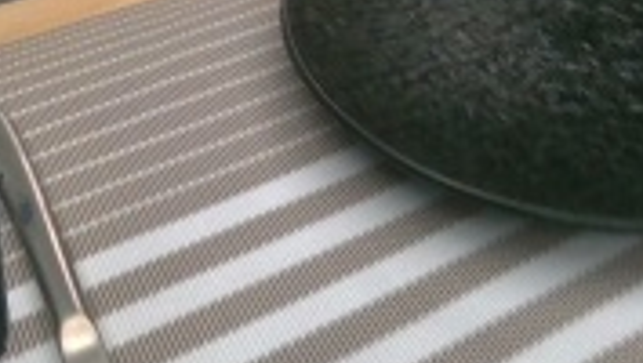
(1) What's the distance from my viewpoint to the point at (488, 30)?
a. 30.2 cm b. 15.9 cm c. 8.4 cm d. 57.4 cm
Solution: a
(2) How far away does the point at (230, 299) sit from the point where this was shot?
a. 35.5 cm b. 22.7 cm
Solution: b
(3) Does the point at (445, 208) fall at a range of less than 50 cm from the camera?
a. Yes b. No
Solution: a
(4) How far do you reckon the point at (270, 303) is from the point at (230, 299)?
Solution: 1.2 cm
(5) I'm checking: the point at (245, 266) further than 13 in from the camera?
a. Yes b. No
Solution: b
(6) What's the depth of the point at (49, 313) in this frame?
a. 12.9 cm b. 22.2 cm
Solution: b
